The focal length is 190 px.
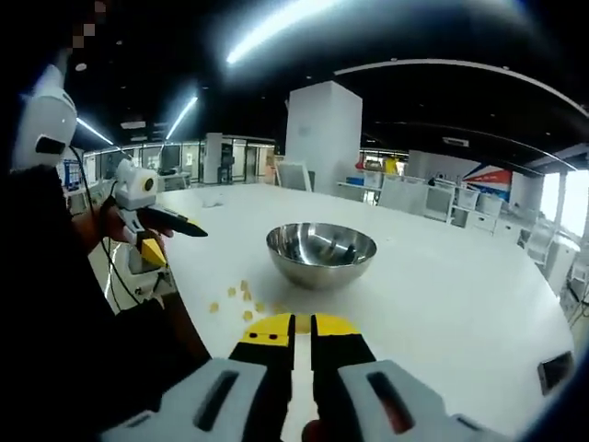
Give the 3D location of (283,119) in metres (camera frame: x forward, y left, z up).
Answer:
(3.846, 0.435, 2.267)

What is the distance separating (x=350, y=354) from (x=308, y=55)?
3359 mm

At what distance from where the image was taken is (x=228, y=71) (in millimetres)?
2496

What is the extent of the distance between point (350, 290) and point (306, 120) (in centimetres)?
346.3

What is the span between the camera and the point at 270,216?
2.620 ft

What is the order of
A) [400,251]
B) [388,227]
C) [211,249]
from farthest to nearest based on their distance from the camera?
[388,227] → [400,251] → [211,249]

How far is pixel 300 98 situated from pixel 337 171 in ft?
5.299

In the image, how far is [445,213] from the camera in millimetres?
1828

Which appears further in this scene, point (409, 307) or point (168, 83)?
point (168, 83)

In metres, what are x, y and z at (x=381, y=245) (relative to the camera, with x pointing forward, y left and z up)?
(0.561, -0.239, -0.071)

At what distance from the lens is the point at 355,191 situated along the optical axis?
3202 millimetres

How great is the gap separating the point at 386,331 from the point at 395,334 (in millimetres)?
15

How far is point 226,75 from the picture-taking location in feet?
8.704

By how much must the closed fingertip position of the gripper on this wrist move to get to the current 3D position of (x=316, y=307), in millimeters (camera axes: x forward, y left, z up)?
(164, -9, -81)

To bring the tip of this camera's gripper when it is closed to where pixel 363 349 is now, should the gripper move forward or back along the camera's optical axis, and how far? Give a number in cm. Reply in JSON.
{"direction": "back", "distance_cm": 6.0}

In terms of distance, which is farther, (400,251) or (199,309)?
(400,251)

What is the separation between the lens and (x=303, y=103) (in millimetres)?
3153

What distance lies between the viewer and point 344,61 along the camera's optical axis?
7.354ft

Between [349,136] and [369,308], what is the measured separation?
355.9cm

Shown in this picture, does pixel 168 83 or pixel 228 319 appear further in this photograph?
pixel 168 83

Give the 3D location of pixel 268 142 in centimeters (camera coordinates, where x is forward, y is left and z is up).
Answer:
(627.7, 122.9, 277.4)

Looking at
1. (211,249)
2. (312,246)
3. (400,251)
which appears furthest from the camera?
(400,251)

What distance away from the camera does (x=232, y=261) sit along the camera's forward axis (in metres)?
0.414

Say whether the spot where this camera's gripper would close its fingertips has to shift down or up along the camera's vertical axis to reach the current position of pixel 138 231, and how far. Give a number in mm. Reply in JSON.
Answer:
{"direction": "up", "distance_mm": 42}

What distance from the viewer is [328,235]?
0.408 metres

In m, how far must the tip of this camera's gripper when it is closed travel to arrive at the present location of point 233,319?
0.185

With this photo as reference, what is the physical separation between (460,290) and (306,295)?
34.7 centimetres
